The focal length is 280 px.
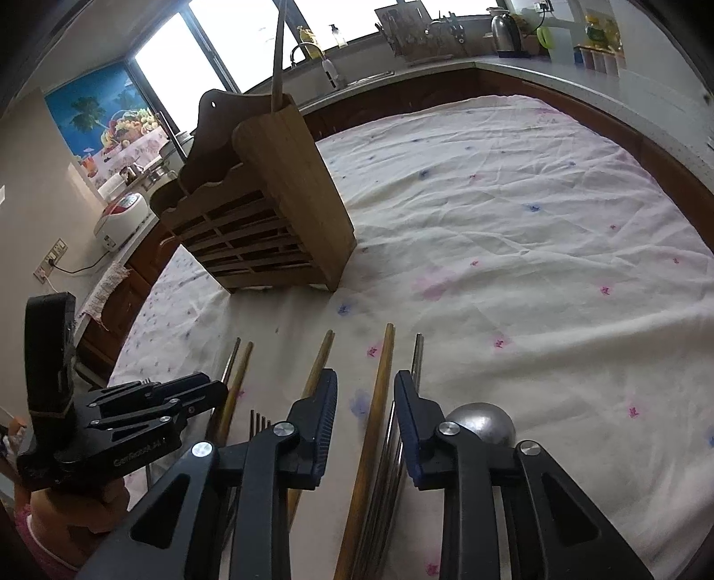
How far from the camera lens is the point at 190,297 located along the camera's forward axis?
309mm

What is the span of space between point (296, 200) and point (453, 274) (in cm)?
11.4

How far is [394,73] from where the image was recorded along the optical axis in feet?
3.06

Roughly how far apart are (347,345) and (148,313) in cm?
39.0

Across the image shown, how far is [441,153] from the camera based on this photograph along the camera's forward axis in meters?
0.29

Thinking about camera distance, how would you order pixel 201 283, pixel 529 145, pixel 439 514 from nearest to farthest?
pixel 439 514, pixel 529 145, pixel 201 283

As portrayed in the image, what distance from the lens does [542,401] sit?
10.6cm

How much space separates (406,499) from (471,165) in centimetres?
29.8

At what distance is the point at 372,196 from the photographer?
10.94 inches

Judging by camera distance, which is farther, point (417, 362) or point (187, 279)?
point (187, 279)

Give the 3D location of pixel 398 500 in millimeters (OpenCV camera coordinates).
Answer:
(17, 92, 105)

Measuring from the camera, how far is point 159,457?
0.313 feet

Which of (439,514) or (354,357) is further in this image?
(354,357)

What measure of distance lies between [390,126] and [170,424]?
1.630ft

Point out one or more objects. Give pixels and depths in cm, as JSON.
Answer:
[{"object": "spoon bowl", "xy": [482, 424], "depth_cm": 11.1}, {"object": "metal chopstick", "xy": [417, 357], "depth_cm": 15.0}, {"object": "slatted wooden utensil holder", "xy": [263, 214], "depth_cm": 16.5}, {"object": "wooden chopstick", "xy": [379, 402], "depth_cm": 14.2}]

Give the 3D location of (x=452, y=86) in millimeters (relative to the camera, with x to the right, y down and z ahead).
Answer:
(372, -905, 819)

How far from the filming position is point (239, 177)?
5.55 inches

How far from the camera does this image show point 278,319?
21.3 cm
